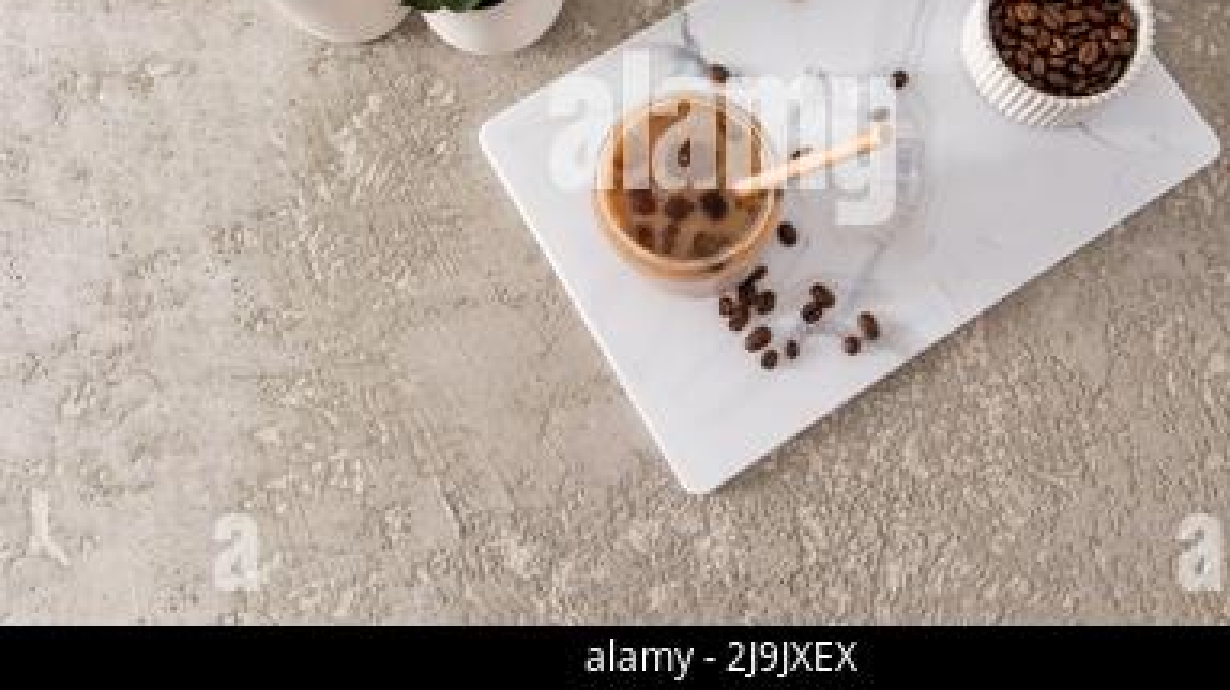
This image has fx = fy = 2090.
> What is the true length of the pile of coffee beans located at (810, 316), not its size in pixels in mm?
72
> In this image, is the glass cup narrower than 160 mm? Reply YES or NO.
YES.
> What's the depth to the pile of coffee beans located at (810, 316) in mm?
915
